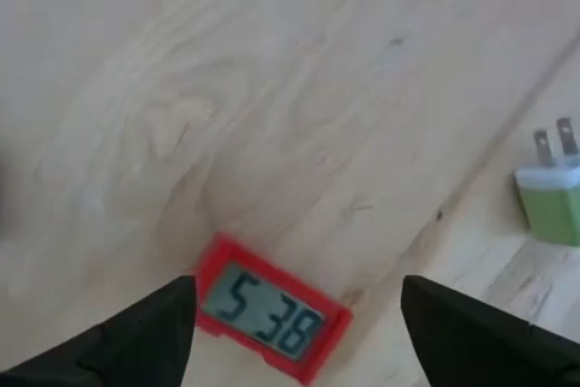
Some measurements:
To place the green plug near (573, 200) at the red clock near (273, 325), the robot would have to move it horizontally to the left in the image.
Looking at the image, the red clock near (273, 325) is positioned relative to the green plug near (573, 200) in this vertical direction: down.
